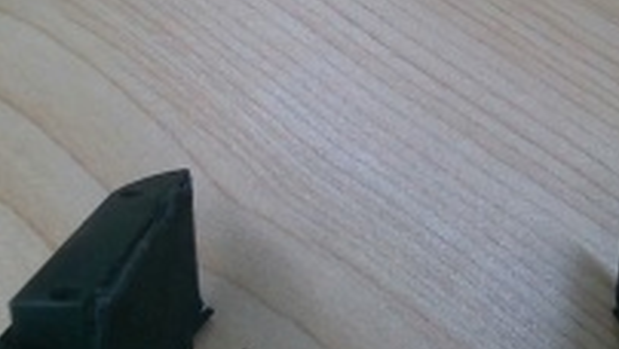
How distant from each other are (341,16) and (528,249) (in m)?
0.060

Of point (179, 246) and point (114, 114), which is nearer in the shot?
point (179, 246)

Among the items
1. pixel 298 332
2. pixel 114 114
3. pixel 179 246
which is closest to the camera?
pixel 179 246

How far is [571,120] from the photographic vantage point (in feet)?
0.392

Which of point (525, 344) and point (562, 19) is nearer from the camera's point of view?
point (525, 344)

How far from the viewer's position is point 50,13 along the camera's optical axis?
0.140m

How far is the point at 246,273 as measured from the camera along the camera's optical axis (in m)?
0.109

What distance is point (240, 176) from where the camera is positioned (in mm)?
118

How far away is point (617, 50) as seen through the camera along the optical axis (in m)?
0.127

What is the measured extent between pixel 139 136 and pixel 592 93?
0.085 meters

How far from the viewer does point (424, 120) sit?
0.121 m

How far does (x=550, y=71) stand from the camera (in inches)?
4.93

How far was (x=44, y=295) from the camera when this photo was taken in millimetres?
63

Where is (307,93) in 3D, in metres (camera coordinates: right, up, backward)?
(0.000, 0.015, -0.126)

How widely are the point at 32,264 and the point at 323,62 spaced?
0.063m

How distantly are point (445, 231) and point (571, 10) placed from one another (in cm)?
5.7

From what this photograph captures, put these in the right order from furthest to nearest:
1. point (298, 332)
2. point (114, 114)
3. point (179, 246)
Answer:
1. point (114, 114)
2. point (298, 332)
3. point (179, 246)

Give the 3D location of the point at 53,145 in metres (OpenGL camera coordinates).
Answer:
(-0.046, 0.005, -0.124)

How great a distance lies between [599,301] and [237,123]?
0.069 m

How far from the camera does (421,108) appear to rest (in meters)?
0.123

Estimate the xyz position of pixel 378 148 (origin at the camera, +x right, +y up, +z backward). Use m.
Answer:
(0.013, 0.005, -0.119)

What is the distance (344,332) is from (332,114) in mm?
41

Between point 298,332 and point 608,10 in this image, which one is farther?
point 608,10
